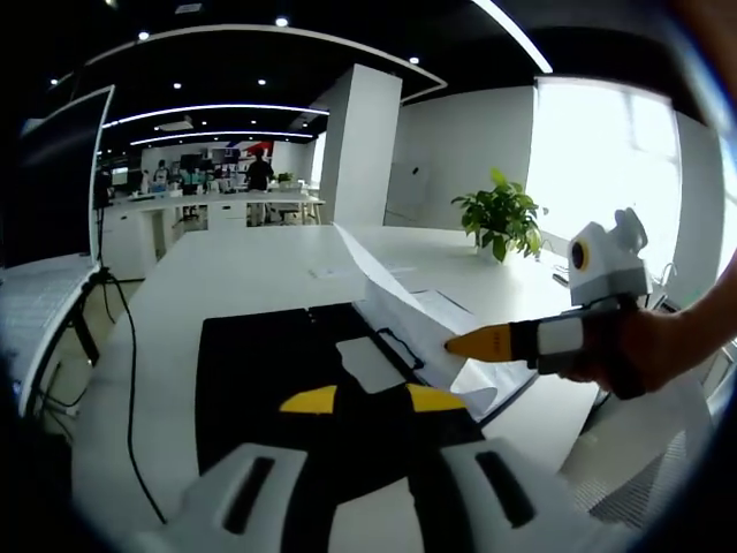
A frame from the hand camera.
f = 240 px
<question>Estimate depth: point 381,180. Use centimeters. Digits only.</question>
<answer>300.2</answer>
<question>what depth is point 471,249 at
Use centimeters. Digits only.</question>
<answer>108.6</answer>
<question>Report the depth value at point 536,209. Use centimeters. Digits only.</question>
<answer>79.1</answer>
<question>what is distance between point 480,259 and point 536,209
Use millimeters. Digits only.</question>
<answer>326</answer>
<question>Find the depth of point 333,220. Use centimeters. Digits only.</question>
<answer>289.5</answer>
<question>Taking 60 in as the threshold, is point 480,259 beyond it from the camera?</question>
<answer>no</answer>
